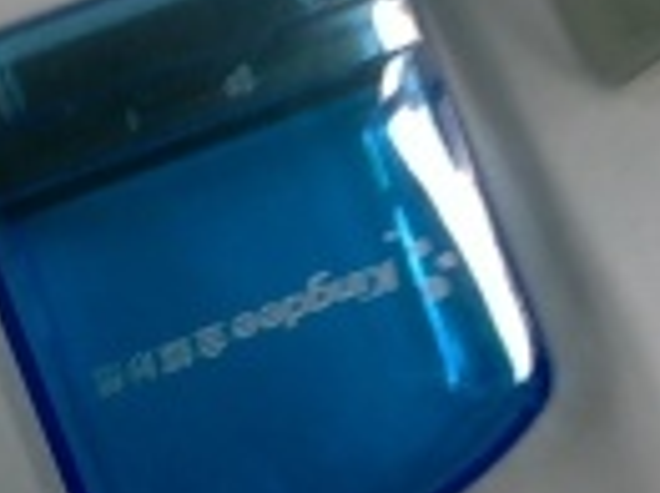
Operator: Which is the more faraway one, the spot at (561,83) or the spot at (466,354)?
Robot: The spot at (561,83) lies farther out.
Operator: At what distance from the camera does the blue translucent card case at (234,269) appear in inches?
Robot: Roughly 4.2 inches from the viewpoint.
